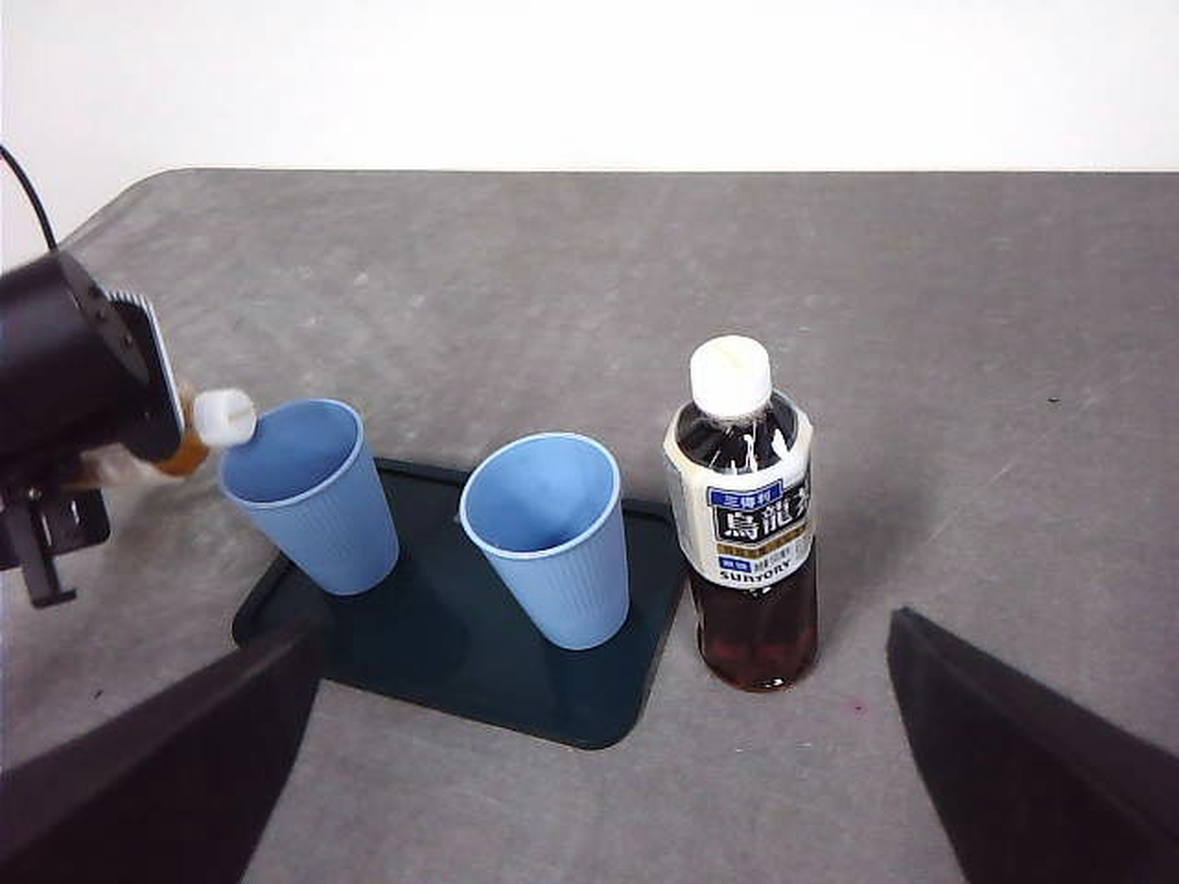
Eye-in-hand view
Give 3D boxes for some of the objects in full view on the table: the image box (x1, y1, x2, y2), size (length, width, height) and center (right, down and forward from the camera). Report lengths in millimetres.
- dark bottle: [665, 335, 818, 691], [58, 45, 206], [72, 49, 379] mm

